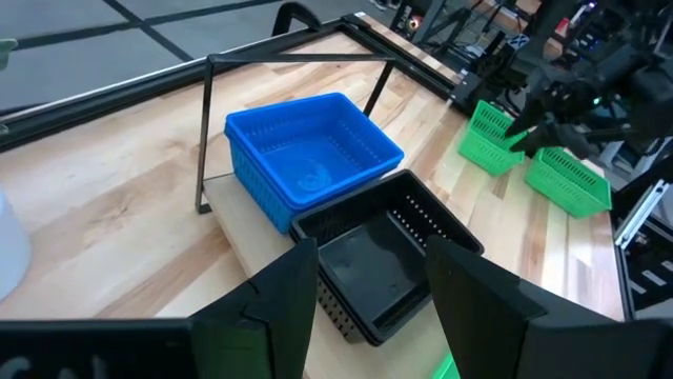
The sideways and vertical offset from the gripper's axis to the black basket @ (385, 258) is 3.7 centimetres to the right and 13.2 centimetres down.
